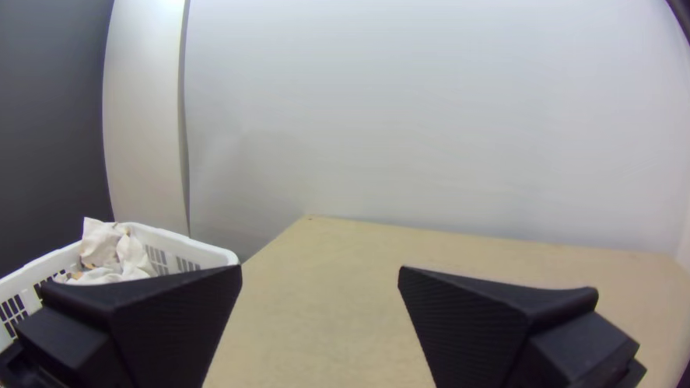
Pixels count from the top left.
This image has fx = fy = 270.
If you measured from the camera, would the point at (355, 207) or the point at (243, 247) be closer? point at (355, 207)
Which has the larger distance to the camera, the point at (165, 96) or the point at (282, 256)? point at (165, 96)
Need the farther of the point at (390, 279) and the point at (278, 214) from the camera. point at (278, 214)
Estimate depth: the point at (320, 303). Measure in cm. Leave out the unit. 26.7
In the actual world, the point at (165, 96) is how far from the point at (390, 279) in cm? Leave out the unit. 78.4
